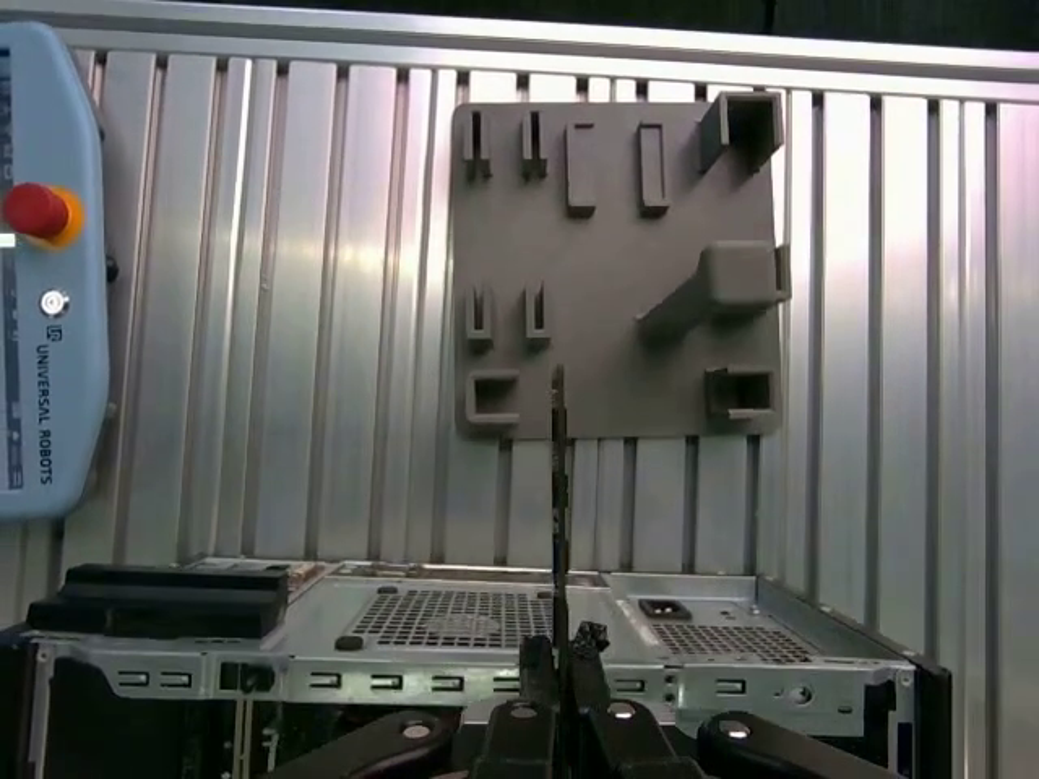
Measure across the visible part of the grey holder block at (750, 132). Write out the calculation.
True size ≈ 4.9 cm
Edges: (698, 132), (781, 132)
Size in the image = 781 - 698 = 83 px
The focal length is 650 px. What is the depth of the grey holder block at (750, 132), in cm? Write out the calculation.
Distance from the camera = focal length * true size / size in the image = 650 * 4.9 / 83 = 38.4 cm
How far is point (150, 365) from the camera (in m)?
0.40
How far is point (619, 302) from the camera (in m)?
0.41
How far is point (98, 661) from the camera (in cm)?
22.8
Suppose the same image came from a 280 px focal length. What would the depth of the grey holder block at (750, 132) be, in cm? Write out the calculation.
Distance from the camera = focal length * true size / size in the image = 280 * 4.9 / 83 = 16.5 cm
